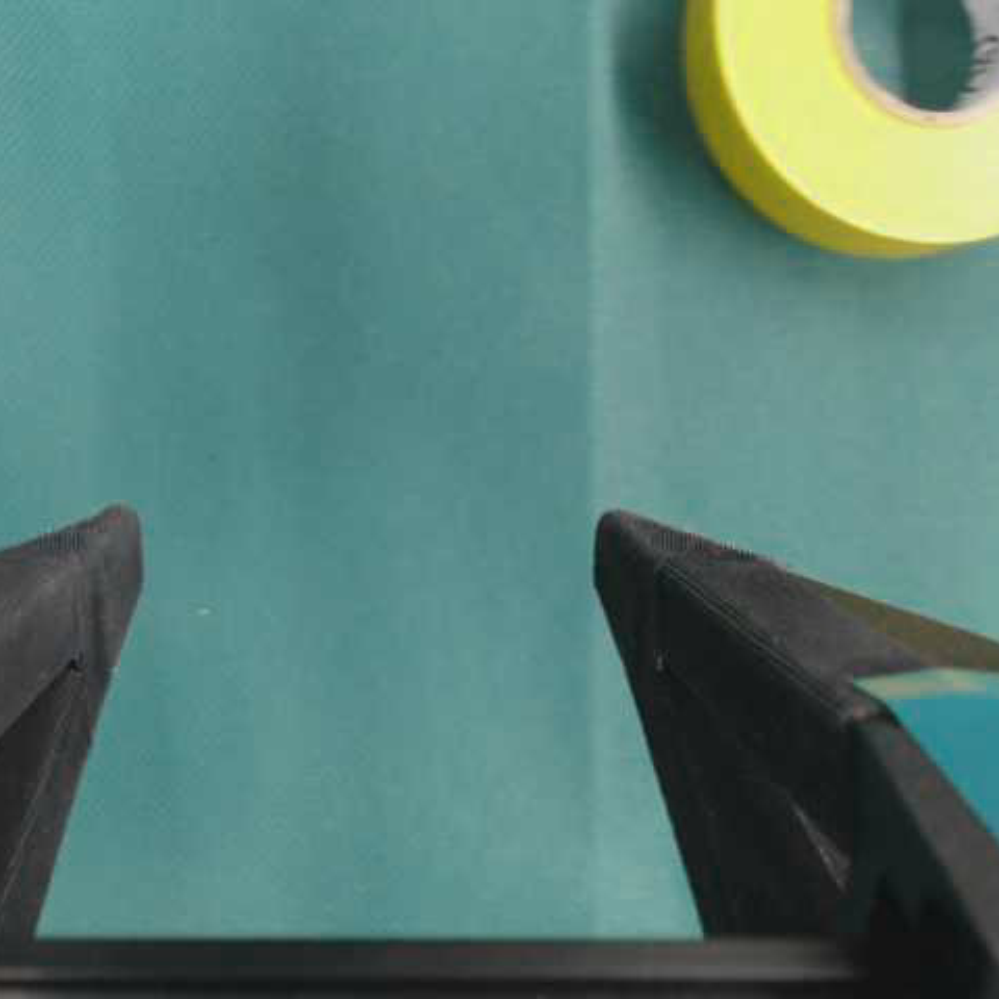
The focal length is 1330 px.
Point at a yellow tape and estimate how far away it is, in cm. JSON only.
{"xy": [864, 175], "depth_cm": 21.5}
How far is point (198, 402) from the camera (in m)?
0.227
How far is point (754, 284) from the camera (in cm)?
23.3
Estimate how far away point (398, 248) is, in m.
0.229
